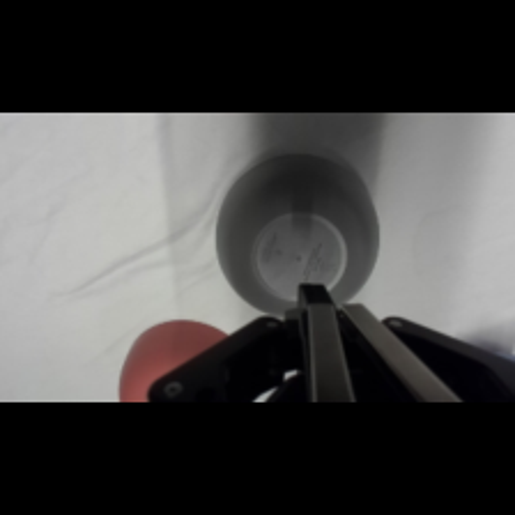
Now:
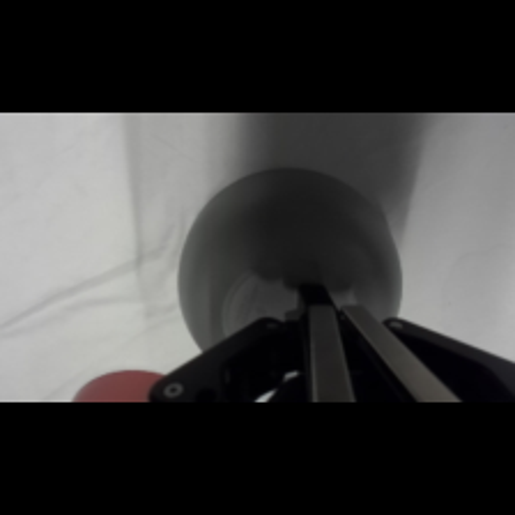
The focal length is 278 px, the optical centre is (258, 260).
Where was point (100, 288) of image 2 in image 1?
[153, 254]
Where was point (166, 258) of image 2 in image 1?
[204, 228]
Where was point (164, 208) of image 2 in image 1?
[201, 189]
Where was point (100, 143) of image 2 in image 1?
[154, 144]
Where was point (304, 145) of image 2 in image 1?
[303, 137]
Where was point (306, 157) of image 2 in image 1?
[305, 145]
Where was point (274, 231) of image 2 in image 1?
[285, 195]
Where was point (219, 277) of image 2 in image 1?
[249, 229]
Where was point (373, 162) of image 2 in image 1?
[354, 146]
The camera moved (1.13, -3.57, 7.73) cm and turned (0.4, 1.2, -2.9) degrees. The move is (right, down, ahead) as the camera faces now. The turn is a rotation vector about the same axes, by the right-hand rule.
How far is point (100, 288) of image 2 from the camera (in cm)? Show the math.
Same point in image 1: (153, 254)
Lens distortion: small
Without the rotation = (153, 254) rotated by (-0.4, -1.2, 2.9) degrees = (147, 250)
Parallax in x = 147 − 100 = 47 px
Pixels from centre = 147 − 258 = -111 px
Depth = (focal length × move right − pixels from centre × move ahead) ÷ parallax = (278 × 1.13 − (-111) × 7.73) ÷ 47 = (314.14 − (-858.03)) ÷ 47 = 1172.17 ÷ 47 = 24.9 cm
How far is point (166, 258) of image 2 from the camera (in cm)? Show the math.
Same point in image 1: (204, 228)
Lens distortion: small
Without the rotation = (204, 228) rotated by (-0.4, -1.2, 2.9) degrees = (200, 227)
Parallax in x = 200 − 166 = 34 px
Pixels from centre = 200 − 258 = -58 px
Depth = (focal length × move right − pixels from centre × move ahead) ÷ parallax = (278 × 1.13 − (-58) × 7.73) ÷ 34 = (314.14 − (-448.34)) ÷ 34 = 762.48 ÷ 34 = 22.4 cm
